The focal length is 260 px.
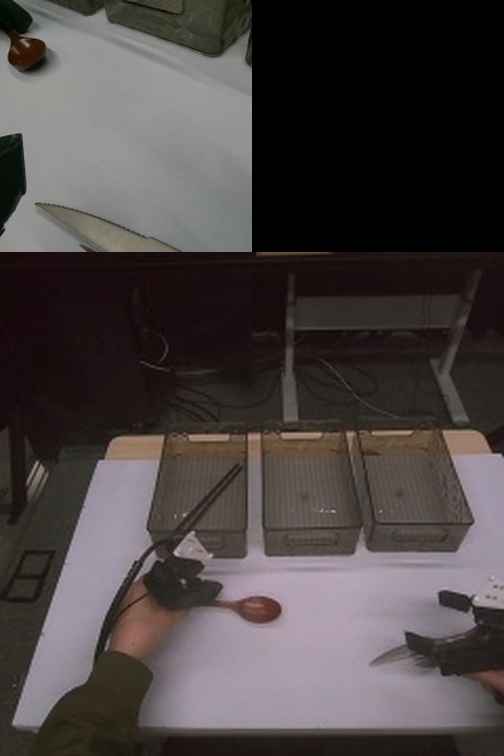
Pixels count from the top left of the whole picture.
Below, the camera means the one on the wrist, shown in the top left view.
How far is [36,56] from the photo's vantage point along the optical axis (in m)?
0.256

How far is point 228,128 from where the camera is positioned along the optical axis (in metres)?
0.177

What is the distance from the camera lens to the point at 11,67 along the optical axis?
0.907ft

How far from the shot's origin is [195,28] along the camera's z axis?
0.733 ft

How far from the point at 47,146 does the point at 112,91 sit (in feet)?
0.233

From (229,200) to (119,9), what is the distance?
222 mm

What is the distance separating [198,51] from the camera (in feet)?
0.783

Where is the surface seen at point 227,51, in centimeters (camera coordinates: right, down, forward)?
(9.0, -6.6, 23.3)

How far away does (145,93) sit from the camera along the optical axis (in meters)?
0.213

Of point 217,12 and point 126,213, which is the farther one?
point 217,12

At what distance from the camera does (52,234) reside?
0.148 meters

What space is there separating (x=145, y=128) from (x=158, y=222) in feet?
0.224

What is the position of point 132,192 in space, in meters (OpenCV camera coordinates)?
(0.004, 0.040, 0.158)

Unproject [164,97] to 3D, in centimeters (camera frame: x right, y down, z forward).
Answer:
(3.0, -2.3, 20.8)

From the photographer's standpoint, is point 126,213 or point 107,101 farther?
point 107,101

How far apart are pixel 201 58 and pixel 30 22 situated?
216mm

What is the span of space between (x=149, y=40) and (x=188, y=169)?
15.3cm

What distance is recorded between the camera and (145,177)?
6.42 inches

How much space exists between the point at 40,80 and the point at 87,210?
14.7 centimetres

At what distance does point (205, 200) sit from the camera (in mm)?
147

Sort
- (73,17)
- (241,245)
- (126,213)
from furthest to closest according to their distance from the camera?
(73,17) → (126,213) → (241,245)

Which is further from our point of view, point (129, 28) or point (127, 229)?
point (129, 28)

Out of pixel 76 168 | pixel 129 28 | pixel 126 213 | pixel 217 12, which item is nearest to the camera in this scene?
pixel 126 213
